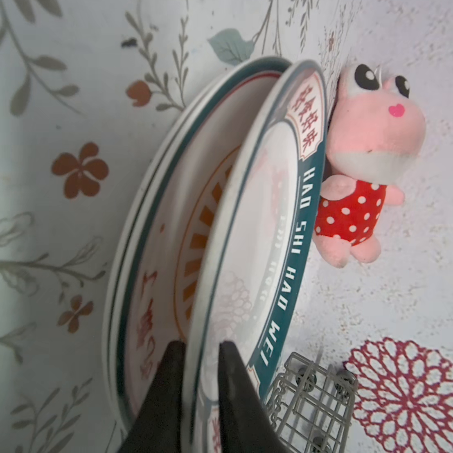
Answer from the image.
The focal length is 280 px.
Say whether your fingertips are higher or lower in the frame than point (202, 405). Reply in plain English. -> The fingertips are higher in the frame.
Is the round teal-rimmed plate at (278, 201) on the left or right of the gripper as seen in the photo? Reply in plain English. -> Looks like right.
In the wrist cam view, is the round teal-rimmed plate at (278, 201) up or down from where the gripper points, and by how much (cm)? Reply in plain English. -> 0.8 centimeters up in the wrist view.
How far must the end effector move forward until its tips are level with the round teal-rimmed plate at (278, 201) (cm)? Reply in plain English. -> 9.5 centimeters.
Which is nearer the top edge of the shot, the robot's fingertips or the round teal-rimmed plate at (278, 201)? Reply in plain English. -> The round teal-rimmed plate at (278, 201) is closer to the top edge than the robot's fingertips.
